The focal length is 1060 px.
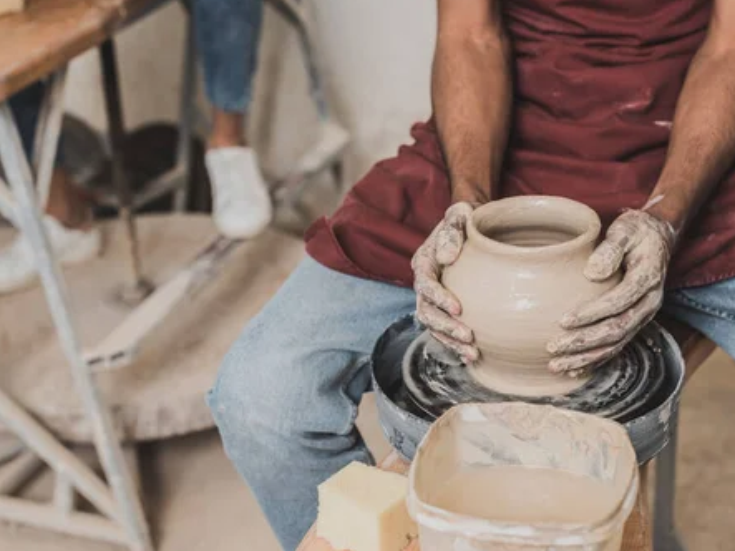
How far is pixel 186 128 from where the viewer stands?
2.63 m

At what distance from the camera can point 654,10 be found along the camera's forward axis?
1440 millimetres

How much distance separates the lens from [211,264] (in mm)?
2056

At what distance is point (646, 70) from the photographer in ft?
4.62

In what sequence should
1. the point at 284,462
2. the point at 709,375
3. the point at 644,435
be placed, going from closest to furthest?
the point at 644,435 → the point at 284,462 → the point at 709,375

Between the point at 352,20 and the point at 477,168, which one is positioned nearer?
the point at 477,168

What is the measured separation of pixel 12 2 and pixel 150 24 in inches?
39.2

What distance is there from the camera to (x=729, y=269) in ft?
4.05

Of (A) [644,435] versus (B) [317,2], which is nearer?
(A) [644,435]

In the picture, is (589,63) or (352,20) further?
(352,20)

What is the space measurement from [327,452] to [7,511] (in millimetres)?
924

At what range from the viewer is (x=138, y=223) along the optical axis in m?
2.56

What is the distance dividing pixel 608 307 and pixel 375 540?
0.31 m

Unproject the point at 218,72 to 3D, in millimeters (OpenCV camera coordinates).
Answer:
(-307, -418, 2199)

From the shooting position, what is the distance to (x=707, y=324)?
128cm

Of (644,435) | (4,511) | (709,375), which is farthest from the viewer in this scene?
(709,375)

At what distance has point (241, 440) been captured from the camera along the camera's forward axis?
1.29m

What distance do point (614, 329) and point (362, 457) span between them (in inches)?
16.7

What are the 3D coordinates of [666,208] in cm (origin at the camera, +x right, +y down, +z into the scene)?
(33, -7, 117)

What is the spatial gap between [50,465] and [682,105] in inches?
54.2

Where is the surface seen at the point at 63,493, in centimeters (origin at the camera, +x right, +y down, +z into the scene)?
(-54, 39, 190)

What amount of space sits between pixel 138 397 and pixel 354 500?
1.10 m

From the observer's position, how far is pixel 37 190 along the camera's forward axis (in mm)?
1703
